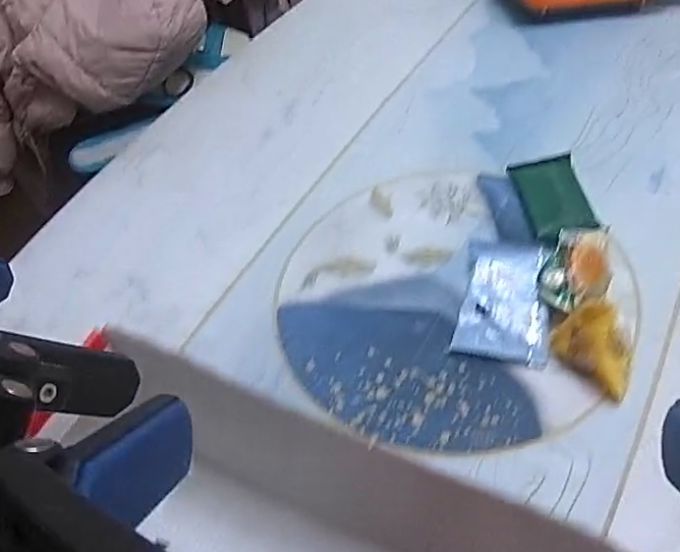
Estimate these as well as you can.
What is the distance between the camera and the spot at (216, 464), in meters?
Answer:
About 0.406 meters.
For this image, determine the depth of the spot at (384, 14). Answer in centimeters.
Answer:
It's 74.9 centimeters away.
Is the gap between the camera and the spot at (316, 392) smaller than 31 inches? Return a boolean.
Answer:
true
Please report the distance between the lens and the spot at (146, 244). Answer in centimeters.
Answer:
It's roughly 55.3 centimeters from the lens.
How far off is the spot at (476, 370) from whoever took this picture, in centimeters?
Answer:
It's roughly 44.3 centimeters from the lens.
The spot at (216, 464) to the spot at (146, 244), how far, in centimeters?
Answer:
Looks like 21.1 centimeters.
